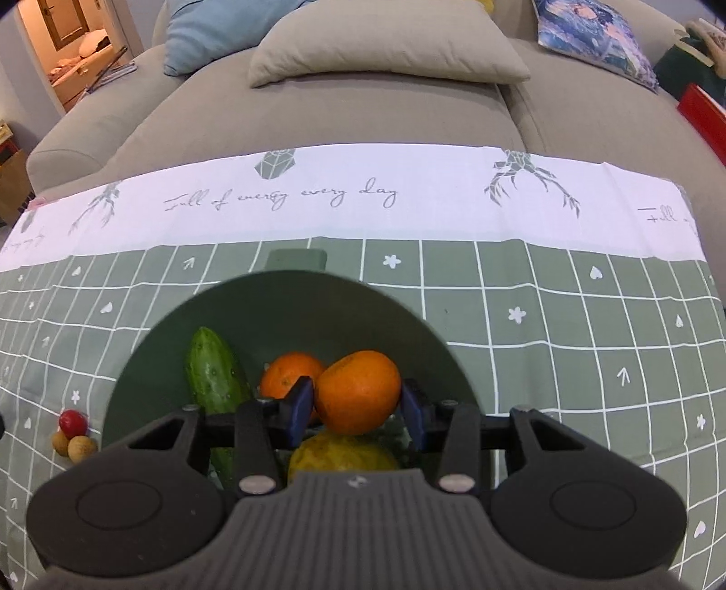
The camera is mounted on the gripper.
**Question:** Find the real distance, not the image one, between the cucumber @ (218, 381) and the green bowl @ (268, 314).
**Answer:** I'd say 1.9 inches.

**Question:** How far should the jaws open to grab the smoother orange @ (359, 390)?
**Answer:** Looks like 1.5 inches.

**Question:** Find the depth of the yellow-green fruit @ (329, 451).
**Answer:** About 5.9 inches from the camera.

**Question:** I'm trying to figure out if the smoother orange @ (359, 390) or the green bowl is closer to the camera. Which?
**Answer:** The smoother orange sits closer.

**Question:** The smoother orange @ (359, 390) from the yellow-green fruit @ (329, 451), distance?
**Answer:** Straight line: 1.7 inches.

